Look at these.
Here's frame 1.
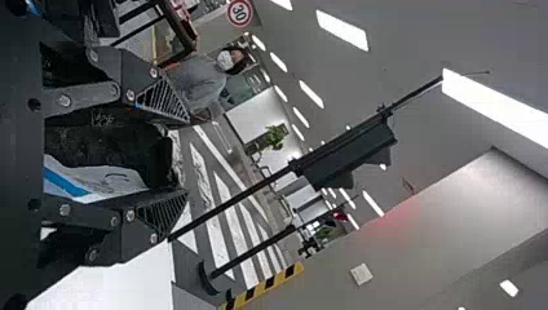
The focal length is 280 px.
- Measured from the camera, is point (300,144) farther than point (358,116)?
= Yes
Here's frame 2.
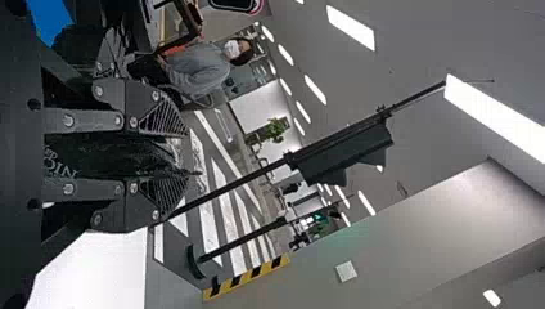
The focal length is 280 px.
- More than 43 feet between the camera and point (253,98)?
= No
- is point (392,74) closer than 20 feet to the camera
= Yes
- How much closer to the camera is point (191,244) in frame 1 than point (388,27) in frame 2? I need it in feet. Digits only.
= 1.6
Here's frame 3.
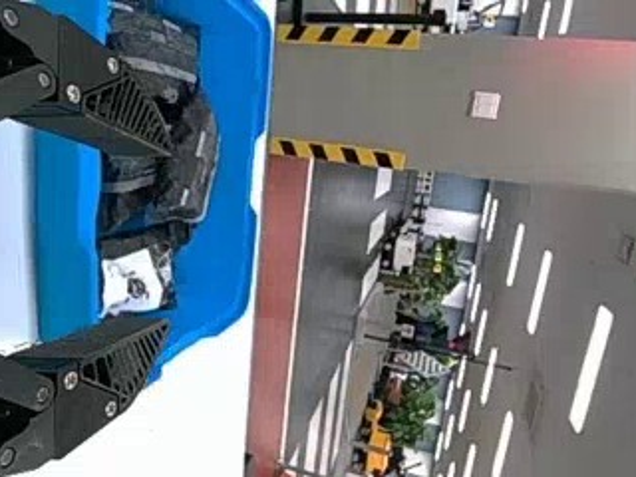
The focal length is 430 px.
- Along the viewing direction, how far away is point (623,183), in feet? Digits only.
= 6.8
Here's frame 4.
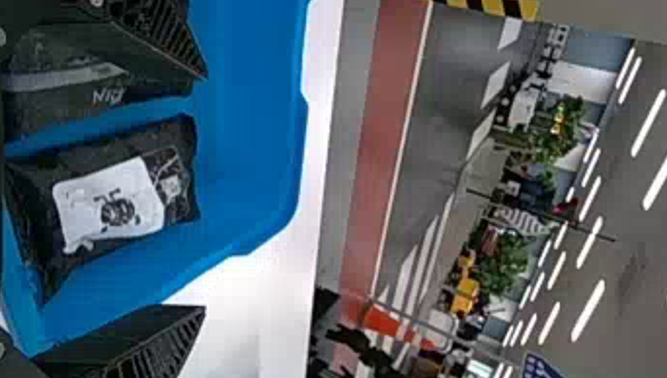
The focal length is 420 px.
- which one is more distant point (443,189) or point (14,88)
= point (443,189)
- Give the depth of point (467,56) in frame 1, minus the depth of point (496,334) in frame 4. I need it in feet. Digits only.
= -27.8
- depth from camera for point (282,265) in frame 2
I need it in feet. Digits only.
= 7.6
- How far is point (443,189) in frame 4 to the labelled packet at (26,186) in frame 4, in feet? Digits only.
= 19.7
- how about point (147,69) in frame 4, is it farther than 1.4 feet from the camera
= No
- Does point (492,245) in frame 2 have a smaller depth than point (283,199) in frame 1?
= Yes
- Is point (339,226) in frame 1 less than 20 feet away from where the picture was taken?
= No
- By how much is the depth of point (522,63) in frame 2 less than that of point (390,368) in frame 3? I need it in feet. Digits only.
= 31.1
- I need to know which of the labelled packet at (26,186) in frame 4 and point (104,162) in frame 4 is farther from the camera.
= point (104,162) in frame 4
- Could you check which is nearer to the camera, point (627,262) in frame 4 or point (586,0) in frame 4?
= point (586,0) in frame 4
